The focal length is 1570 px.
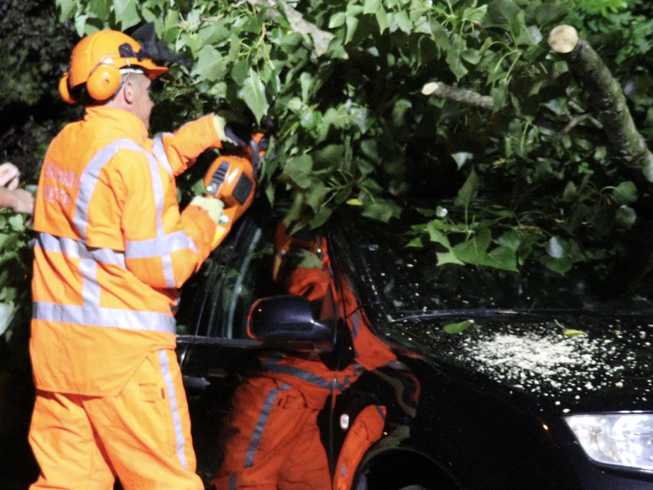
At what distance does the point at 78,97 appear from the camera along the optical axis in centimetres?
522

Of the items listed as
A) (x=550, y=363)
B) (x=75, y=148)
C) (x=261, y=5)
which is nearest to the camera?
(x=550, y=363)

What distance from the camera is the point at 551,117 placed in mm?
5514

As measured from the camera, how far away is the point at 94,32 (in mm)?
5734

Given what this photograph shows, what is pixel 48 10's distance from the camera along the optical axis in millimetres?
12465

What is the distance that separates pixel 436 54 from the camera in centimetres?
519

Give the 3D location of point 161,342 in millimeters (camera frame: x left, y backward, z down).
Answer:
(512, -4860, 302)

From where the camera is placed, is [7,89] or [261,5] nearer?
[261,5]

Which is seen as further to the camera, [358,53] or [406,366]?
[358,53]

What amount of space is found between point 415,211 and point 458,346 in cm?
98

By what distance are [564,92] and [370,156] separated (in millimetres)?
688

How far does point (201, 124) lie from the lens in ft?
16.8

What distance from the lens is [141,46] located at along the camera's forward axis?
17.3 feet

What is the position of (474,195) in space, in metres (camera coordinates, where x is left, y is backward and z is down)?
(-0.49, -5.16, -0.16)

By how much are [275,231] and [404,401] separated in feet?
4.17

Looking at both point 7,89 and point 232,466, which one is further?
point 7,89

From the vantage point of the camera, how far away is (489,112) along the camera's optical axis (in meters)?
5.20

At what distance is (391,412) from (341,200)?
3.58 ft

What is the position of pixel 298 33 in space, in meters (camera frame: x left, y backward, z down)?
(0.10, -5.55, -0.75)

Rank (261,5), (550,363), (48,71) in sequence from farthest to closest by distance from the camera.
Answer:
(48,71), (261,5), (550,363)

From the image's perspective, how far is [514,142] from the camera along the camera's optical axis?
5258 mm

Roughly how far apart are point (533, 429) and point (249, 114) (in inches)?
84.7

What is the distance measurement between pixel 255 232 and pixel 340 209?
16.6 inches
